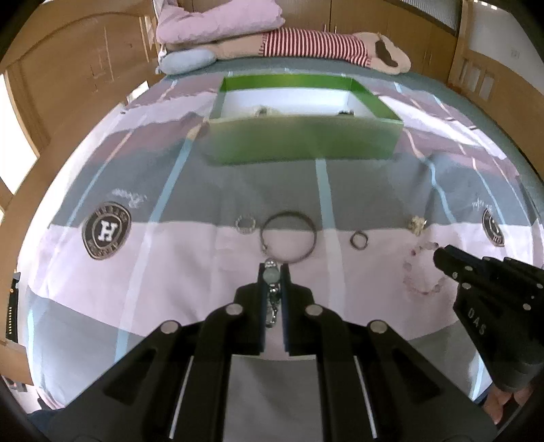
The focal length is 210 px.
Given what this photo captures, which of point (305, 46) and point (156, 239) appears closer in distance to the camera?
point (156, 239)

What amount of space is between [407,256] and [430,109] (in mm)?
614

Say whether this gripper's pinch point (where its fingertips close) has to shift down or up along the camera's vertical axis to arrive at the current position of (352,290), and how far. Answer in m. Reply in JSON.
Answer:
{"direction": "down", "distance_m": 0.035}

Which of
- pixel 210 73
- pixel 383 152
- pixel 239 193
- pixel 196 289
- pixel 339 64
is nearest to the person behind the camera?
pixel 196 289

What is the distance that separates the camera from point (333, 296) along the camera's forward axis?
176 mm

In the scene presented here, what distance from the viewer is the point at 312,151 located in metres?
0.28

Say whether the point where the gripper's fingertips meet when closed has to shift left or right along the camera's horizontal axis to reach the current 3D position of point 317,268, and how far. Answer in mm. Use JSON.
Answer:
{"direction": "right", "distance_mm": 43}

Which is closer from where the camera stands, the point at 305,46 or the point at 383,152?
the point at 383,152

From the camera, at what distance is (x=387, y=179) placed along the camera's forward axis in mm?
266

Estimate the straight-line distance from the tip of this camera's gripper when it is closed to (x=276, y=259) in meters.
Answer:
0.07

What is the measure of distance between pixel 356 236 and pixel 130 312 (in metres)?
0.25

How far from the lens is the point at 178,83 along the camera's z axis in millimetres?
552

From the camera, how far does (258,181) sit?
26.1cm

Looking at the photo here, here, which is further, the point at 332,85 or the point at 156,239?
the point at 332,85

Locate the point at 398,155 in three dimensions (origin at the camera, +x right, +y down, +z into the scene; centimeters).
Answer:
(21.6, -10.3, 30.0)

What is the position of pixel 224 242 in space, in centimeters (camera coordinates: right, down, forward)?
(-4.9, 2.7, 21.0)

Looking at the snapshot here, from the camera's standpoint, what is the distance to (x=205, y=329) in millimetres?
63

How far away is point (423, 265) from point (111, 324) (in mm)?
346

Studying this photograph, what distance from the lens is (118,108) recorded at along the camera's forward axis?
1.482 ft

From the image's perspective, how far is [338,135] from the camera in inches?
10.06

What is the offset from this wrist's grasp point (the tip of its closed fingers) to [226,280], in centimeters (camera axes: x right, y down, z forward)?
(-4.3, 2.5, 5.6)

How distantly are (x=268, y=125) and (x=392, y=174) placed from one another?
7.60 inches

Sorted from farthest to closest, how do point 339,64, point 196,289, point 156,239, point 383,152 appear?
point 339,64
point 383,152
point 156,239
point 196,289

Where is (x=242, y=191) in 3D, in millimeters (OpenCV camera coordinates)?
(-37, -29, 251)

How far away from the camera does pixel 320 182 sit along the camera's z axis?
260mm

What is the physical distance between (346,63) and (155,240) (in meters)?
1.04
